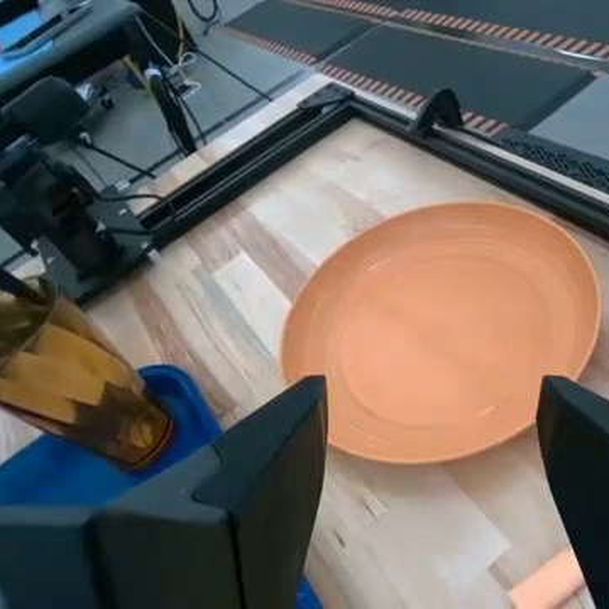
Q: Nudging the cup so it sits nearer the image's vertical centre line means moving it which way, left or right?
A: right
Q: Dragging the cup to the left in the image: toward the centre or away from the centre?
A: away from the centre
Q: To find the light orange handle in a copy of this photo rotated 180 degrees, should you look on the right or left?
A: left
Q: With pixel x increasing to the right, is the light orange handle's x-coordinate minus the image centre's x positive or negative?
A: positive
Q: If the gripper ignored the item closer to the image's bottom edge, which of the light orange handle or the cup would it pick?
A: the cup
